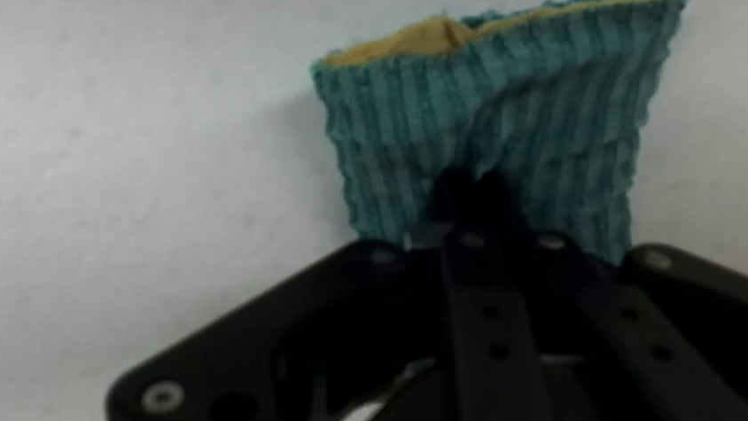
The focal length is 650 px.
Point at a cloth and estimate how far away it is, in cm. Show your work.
Position in the image: (507, 92)
Edges: (318, 94), (645, 121)
Size in the image = sqrt((645 - 318)^2 + (121 - 94)^2) = 328 px
Actual size: about 7.9 cm
Distance from the camera = focal length * actual size / size in the image = 650 * 7.9 / 328 = 15.7 cm
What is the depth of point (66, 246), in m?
0.183
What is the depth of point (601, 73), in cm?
14.8
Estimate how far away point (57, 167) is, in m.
0.174
